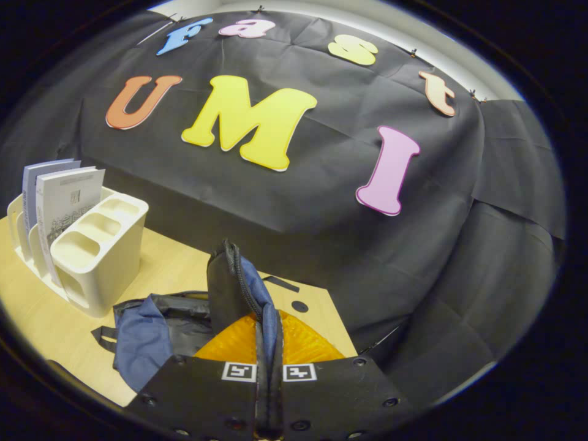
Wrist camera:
- Is the schoolbag @ [142, 337] or the spot at [169, 194] the nearer one?
- The schoolbag @ [142, 337]
- Is the spot at [262, 276] or the spot at [106, 223] the nearer one?
- The spot at [106, 223]
- Is the spot at [254, 343] or the spot at [106, 169] the nearer one?
- The spot at [254, 343]
- Quick one: depth of the spot at [424, 267]? Round it. Write numbers in words.
- Sixty-two centimetres
- Tell me the distance from the viewpoint to the spot at [217, 192]. Round it. Write numbers in words.
- Fifty-six centimetres
